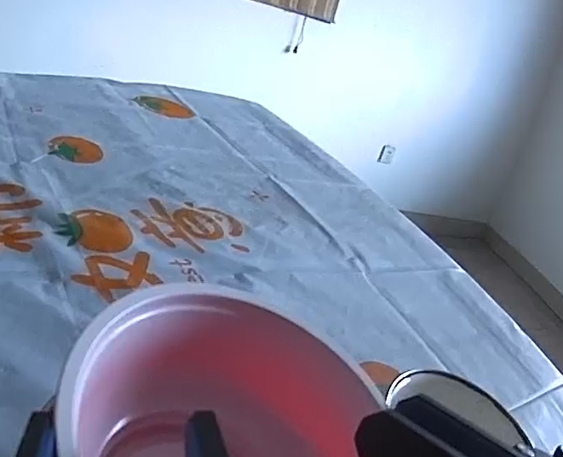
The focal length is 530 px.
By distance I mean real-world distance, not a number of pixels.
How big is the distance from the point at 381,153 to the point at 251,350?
8.346 ft

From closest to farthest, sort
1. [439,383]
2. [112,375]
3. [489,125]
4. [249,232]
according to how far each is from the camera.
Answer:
1. [112,375]
2. [439,383]
3. [249,232]
4. [489,125]

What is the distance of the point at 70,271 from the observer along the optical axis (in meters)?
0.298

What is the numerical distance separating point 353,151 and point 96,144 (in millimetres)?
2134

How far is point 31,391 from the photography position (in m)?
0.210

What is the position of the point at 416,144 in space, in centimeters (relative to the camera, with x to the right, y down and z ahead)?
(73.4, -45.1, 271.1)

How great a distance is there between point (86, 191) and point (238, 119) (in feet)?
1.215

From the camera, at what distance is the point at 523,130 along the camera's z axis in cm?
310.9

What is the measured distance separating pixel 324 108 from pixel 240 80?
449 millimetres

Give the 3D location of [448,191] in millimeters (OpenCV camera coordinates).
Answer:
(1023, -237, 3051)

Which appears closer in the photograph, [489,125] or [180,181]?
[180,181]

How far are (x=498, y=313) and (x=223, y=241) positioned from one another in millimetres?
293

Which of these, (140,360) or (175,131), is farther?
(175,131)

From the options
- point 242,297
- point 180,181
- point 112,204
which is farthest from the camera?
point 180,181

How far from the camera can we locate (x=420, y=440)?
0.135 meters

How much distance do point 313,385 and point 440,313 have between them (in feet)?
0.976

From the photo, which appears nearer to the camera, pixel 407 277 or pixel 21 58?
pixel 407 277

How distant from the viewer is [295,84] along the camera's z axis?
2.183 m

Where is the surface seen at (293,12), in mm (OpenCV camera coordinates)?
(94, -873, 2005)

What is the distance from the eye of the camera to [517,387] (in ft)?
1.278

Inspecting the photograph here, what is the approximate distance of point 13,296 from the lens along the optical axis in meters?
0.258

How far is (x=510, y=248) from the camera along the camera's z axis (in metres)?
3.243

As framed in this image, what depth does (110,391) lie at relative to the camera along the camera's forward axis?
142 mm
